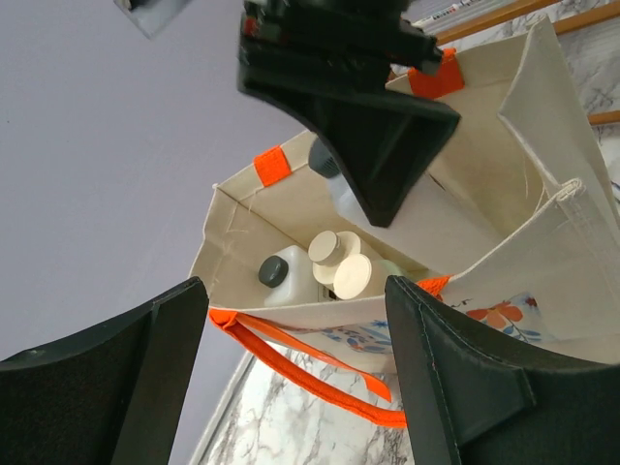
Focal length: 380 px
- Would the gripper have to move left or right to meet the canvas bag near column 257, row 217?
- For the canvas bag near column 257, row 217, it's left.
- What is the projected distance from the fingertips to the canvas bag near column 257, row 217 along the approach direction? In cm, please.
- 22.6 centimeters.
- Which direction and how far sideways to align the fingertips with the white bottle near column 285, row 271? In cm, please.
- 2.3 centimeters to the left.
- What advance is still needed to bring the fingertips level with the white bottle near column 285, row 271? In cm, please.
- 16.1 centimeters in the pointing direction.
